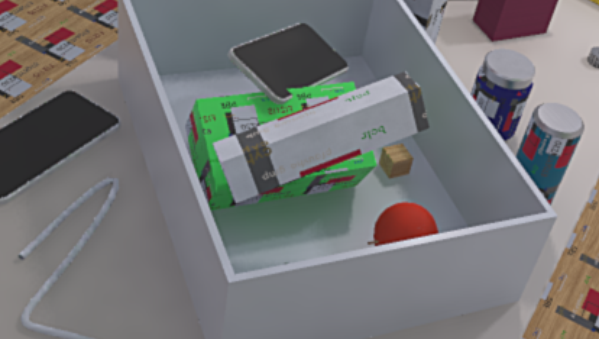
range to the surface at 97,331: 791 millimeters.
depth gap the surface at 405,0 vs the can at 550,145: 197 millimeters.
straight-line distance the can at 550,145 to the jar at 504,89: 141 millimeters.
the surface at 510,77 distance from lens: 976 millimeters.
